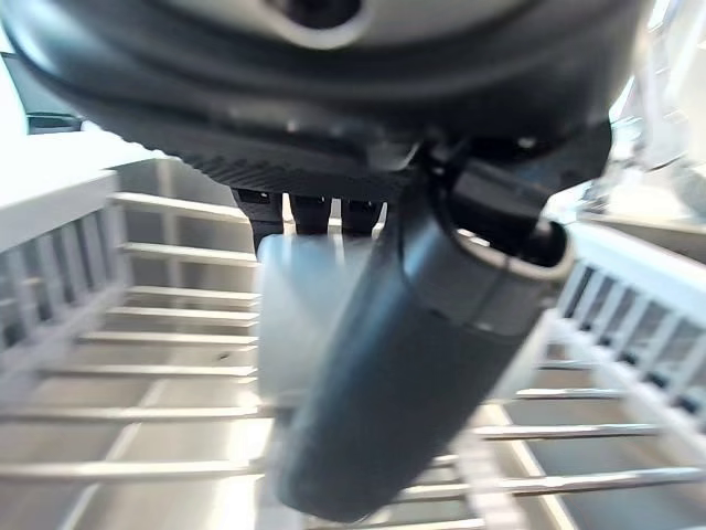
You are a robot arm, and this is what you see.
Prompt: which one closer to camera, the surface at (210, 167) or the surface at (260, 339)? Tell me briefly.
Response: The surface at (210, 167).

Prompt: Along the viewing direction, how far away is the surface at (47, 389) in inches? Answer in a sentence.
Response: It's 6.4in away.

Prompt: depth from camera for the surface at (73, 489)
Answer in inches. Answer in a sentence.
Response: It's 4.8in away.

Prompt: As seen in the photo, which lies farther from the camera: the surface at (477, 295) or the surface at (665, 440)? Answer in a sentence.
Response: My answer is the surface at (665, 440).

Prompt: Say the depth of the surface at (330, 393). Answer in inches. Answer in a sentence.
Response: It's 2.7in away.

